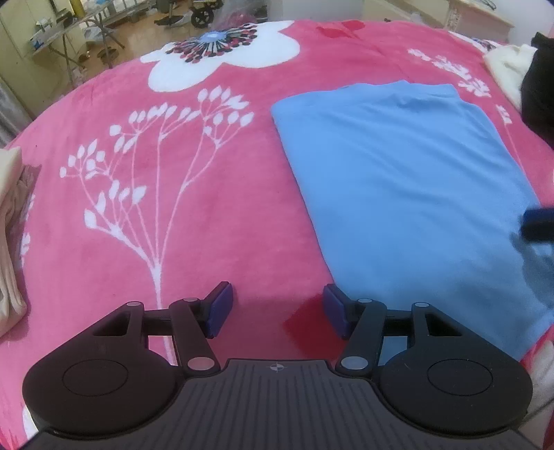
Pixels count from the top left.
Input: What is the direct line distance between the spot at pixel (118, 252) and the pink bed cover located at (180, 214)?
Options: 5.8 cm | 3.7 cm | 2.4 cm
Output: 5.8 cm
Input: Could you check which is nearer to the camera, the spot at pixel (157, 51) or the spot at pixel (118, 252)?
Options: the spot at pixel (157, 51) | the spot at pixel (118, 252)
Output: the spot at pixel (118, 252)
Input: Please tell me whether the pink bed cover located at (180, 214) or the spot at pixel (191, 338) is farther from the camera.
Options: the pink bed cover located at (180, 214) | the spot at pixel (191, 338)
Output: the pink bed cover located at (180, 214)
Input: Camera distance of the spot at pixel (231, 68)?
Options: 16.0 cm | 38.7 cm | 10.3 cm | 24.9 cm
Output: 24.9 cm
Input: Find the distance between the spot at pixel (224, 354) and the camera.
Options: 14.7 cm | 7.9 cm
Output: 14.7 cm
